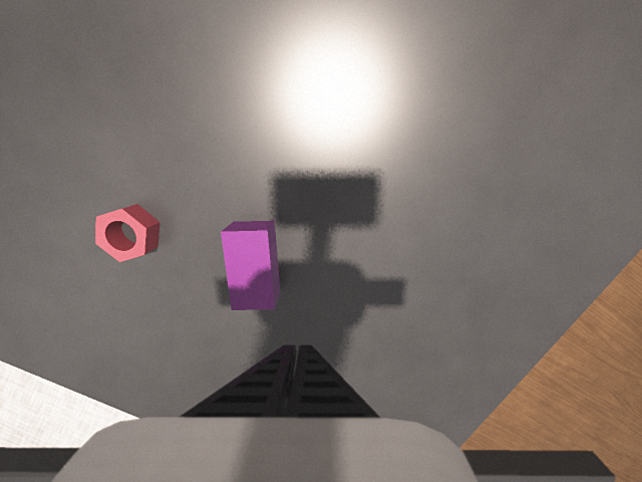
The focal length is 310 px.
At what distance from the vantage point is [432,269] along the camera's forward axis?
22.0 centimetres

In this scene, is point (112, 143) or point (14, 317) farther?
point (14, 317)

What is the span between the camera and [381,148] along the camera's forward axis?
19.7cm

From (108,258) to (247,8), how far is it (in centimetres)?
18.9

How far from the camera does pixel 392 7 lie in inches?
6.85

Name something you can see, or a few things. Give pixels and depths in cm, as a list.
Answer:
- nut (116,237): 21.1 cm
- block (251,264): 19.5 cm

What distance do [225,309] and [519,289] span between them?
0.216 meters

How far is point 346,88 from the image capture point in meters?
0.187

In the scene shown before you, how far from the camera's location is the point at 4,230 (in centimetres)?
22.0

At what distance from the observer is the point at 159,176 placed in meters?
0.206

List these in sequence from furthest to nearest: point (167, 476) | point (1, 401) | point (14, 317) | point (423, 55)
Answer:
point (1, 401), point (14, 317), point (423, 55), point (167, 476)

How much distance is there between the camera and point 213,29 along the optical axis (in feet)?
0.589

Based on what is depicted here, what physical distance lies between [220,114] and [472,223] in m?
0.179

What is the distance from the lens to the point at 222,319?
0.778 feet

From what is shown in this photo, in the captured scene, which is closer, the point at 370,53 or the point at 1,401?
the point at 370,53

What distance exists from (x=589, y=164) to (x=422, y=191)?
104mm

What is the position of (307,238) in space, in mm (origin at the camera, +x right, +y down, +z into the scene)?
(-9, -2, 216)

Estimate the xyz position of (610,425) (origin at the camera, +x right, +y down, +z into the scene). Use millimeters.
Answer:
(1131, 719, 1211)
